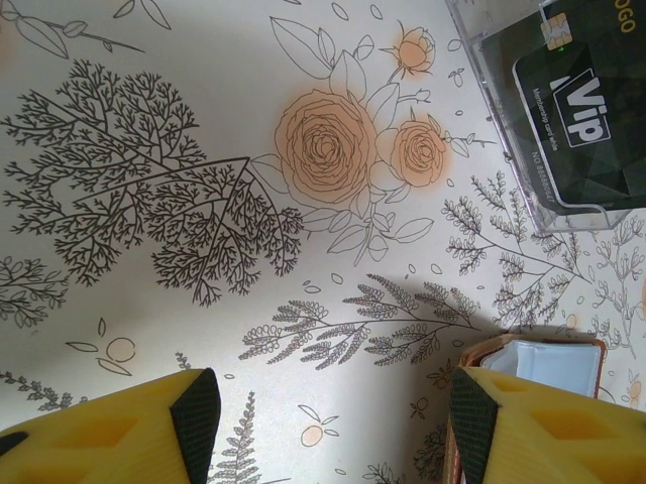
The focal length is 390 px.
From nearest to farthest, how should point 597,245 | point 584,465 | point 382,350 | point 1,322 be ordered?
point 584,465
point 1,322
point 382,350
point 597,245

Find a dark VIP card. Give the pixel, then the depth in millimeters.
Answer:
(579, 111), 155 millimeters

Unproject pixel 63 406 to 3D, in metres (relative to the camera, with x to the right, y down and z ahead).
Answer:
(-0.071, 0.045, 0.105)

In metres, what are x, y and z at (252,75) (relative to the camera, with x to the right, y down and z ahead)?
(-0.023, -0.053, 0.124)

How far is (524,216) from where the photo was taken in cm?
19.0

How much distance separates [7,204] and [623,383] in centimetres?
32.3

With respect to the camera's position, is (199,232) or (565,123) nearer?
(199,232)

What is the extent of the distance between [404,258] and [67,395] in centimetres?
11.9

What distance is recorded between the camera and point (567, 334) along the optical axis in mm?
215

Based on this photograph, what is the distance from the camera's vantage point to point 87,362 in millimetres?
107

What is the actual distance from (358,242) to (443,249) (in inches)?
1.69

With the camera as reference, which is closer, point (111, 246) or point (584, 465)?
point (584, 465)

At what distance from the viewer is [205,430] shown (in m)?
0.086

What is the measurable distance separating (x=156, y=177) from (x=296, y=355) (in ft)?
0.242

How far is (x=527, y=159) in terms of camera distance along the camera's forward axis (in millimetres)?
179

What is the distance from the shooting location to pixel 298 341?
13.8 cm

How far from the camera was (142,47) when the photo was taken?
0.109 metres

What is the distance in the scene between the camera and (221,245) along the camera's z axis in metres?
0.123
